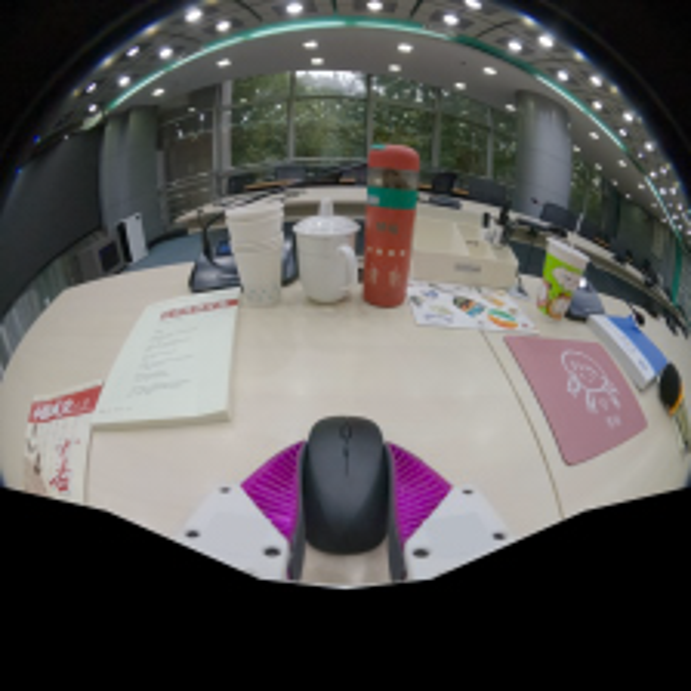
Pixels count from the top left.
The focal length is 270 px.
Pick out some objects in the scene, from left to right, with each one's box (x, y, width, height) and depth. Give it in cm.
white paper document: [93, 290, 148, 139], 26.0 cm
white paper cup: [234, 247, 50, 61], 34.1 cm
white lidded mug: [293, 197, 65, 105], 31.3 cm
red bottle: [364, 145, 56, 163], 26.9 cm
colorful sticker sheet: [407, 281, 130, 52], 39.1 cm
beige storage box: [410, 216, 108, 74], 46.7 cm
green cup: [537, 238, 52, 83], 30.7 cm

